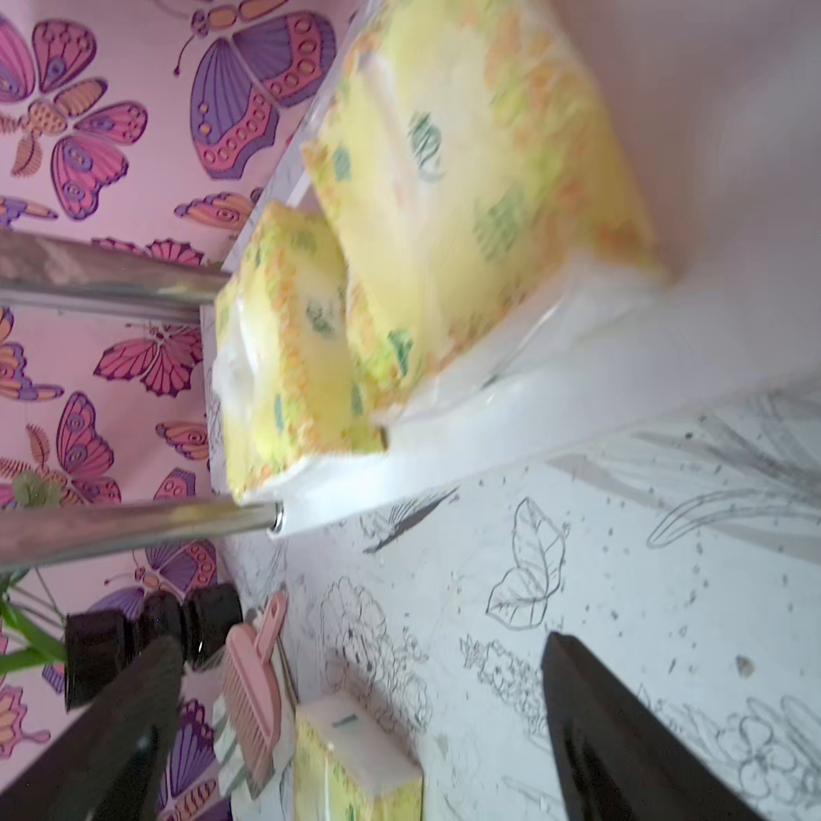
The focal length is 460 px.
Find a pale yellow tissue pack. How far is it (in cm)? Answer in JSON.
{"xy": [284, 378], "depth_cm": 20.4}
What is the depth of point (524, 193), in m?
0.113
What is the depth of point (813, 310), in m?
0.095
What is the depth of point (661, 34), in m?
0.119
